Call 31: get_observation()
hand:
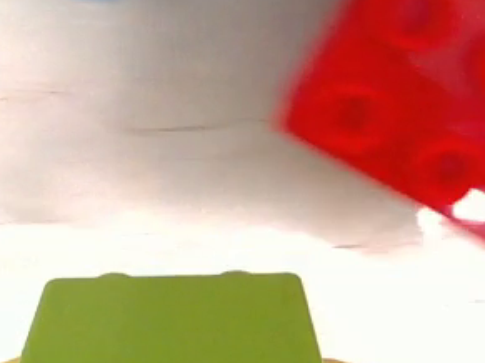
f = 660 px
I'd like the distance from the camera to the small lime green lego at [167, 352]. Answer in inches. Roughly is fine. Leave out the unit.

3

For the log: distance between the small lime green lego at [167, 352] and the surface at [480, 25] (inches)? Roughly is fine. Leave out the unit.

2

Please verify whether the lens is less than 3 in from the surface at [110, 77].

No.

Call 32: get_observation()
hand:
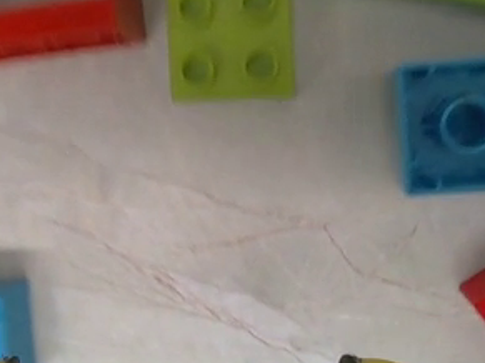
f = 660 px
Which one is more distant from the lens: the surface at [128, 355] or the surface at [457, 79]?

surface at [128, 355]

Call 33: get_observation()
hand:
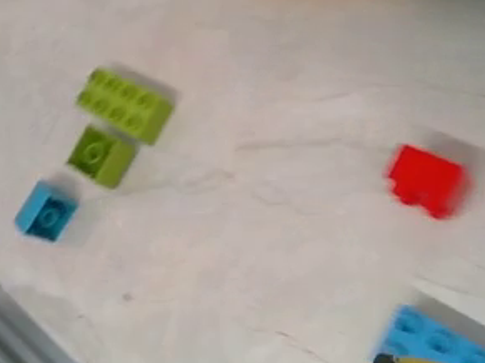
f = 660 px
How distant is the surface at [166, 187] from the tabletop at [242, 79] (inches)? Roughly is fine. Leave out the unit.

3

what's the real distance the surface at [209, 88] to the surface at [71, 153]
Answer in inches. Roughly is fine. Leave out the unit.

4

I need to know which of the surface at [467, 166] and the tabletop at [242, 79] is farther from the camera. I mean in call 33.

tabletop at [242, 79]

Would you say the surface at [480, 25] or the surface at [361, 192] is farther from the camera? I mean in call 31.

surface at [361, 192]

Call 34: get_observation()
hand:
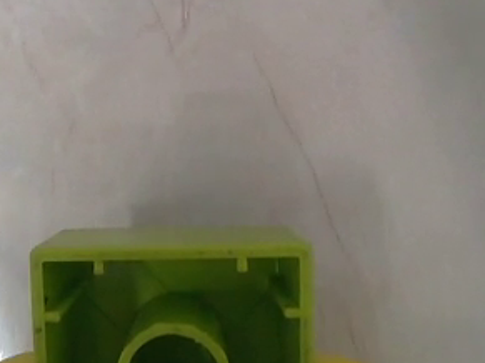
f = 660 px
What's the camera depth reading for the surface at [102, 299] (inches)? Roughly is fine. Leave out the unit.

3

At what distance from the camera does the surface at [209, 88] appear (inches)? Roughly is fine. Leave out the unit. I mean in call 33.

17

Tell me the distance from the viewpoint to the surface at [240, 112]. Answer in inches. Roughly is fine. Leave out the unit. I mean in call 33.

16

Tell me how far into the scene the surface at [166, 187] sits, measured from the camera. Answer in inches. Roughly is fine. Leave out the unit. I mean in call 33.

16

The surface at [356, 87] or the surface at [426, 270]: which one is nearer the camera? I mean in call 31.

surface at [356, 87]

